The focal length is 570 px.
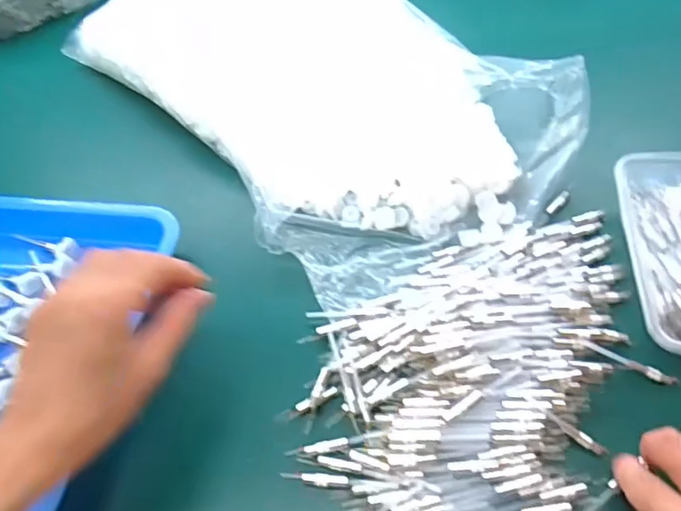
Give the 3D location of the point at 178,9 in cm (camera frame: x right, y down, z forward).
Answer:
(-16.6, -25.4, 59.5)

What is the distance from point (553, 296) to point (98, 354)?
289 millimetres

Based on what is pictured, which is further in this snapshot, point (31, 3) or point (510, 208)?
point (31, 3)

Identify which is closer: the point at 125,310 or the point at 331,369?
the point at 125,310

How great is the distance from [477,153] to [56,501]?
391 millimetres

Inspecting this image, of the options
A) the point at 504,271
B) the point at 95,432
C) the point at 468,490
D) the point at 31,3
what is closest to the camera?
the point at 95,432

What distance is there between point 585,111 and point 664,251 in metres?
0.136

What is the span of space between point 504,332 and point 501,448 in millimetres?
74

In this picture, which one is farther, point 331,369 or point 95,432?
point 331,369

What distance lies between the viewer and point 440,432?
1.153ft

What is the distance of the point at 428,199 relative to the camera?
469 mm

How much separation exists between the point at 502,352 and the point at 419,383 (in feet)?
0.190

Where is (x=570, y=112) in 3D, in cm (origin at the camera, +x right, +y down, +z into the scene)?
(19.2, -11.9, 46.1)

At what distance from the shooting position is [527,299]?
0.395 meters

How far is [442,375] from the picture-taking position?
1.196 ft

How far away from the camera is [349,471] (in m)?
0.357

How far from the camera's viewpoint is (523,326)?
378mm

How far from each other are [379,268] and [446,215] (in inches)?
2.80

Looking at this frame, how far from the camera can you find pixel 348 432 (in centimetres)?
37.1

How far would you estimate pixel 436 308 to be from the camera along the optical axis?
40.4 centimetres

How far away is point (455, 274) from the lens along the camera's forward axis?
42.4 centimetres

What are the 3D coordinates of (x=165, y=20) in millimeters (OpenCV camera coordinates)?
(-178, -241, 591)

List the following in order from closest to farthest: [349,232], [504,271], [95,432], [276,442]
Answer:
[95,432] → [276,442] → [504,271] → [349,232]
